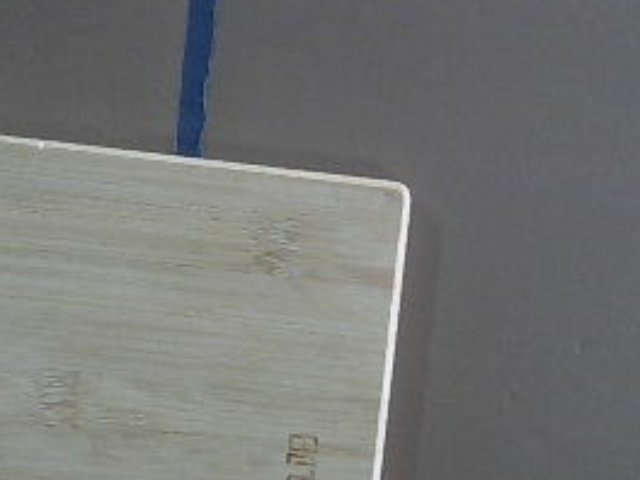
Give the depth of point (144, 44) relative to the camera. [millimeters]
I'd estimate 382 mm.
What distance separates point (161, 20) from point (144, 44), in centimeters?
It's about 1.0 cm.
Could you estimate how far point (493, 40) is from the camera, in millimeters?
Its depth is about 383 mm.
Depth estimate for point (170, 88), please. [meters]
Its depth is about 0.383 m.
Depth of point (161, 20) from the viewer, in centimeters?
I'd estimate 38.2 cm.
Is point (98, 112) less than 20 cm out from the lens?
No.
